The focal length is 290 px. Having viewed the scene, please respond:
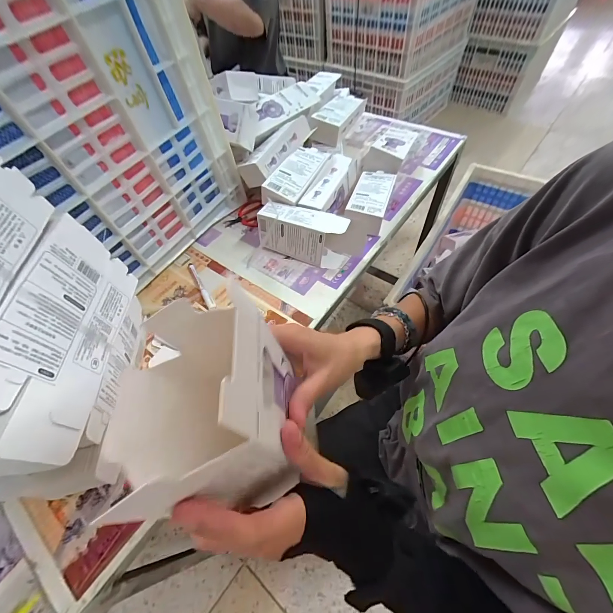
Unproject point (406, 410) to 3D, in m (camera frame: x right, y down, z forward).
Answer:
(0.126, 0.131, 0.367)

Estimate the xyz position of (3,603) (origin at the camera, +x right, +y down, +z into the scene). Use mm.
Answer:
(-683, 668, 655)

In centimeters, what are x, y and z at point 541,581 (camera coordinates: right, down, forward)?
(15.5, 18.2, 19.2)

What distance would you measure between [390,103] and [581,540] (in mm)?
2111

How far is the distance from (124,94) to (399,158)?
524 millimetres

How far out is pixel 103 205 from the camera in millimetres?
470

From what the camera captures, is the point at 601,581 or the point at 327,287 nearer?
the point at 601,581

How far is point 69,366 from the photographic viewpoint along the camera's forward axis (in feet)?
1.05

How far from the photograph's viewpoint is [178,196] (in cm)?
57.7

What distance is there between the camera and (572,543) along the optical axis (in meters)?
0.17

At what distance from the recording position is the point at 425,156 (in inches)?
30.50

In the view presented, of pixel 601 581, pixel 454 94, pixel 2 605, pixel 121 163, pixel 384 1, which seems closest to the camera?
pixel 601 581

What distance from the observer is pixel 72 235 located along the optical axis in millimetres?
350

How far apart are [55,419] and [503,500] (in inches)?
16.14

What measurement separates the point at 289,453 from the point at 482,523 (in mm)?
168

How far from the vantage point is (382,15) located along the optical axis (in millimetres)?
1470

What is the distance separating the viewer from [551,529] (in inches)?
7.23

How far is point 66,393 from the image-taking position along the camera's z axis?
314 mm

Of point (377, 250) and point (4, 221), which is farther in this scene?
point (377, 250)

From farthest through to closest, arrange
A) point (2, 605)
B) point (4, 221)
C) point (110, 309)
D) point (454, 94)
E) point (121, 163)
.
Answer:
point (454, 94), point (2, 605), point (121, 163), point (110, 309), point (4, 221)

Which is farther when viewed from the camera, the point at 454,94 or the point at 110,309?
the point at 454,94

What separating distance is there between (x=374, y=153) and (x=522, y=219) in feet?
1.53

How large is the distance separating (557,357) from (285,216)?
0.49 metres
